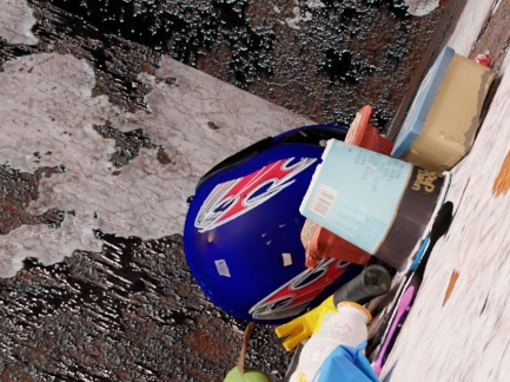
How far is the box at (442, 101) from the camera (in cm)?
102.4
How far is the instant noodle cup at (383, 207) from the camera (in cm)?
103.7
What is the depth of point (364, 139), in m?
1.134
